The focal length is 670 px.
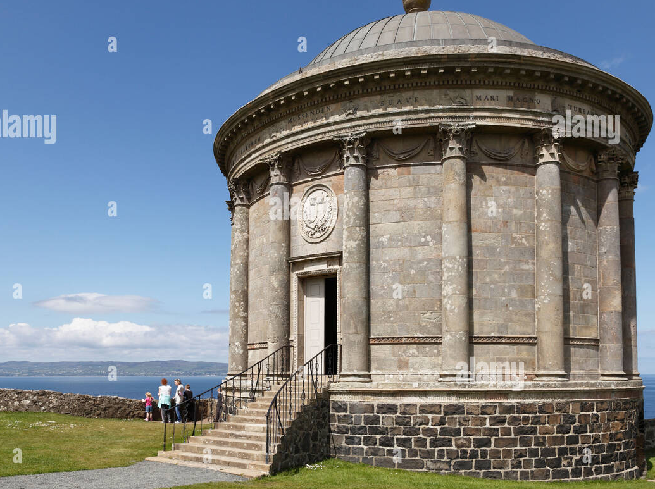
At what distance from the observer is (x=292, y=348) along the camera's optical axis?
17.8 meters

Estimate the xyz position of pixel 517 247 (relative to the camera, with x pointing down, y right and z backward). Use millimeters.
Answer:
(74, 4510, -16090)

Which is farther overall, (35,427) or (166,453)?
(35,427)

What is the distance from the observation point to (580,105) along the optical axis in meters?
17.1

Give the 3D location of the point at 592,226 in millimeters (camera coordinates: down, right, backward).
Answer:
(-472, 6788, -17458)

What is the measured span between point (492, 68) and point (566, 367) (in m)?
7.29

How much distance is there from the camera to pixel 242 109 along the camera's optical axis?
62.3 ft

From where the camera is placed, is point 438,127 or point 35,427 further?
point 35,427

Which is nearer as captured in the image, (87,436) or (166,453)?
(166,453)

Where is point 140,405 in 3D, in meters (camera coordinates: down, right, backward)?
(6.08, -7.05, -25.09)

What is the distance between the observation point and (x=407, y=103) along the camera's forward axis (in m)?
16.3

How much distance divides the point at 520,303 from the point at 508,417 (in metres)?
2.65

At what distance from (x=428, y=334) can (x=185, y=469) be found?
6.13 metres

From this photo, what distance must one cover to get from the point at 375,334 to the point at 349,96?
5926 mm

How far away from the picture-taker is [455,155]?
52.1 ft

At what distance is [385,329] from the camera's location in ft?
52.5

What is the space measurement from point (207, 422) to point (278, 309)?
7.07 m

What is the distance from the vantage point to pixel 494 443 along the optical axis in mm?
14773

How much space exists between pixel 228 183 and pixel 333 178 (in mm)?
5871

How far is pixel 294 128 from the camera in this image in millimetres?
17845

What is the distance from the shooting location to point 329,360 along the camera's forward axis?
1782 cm
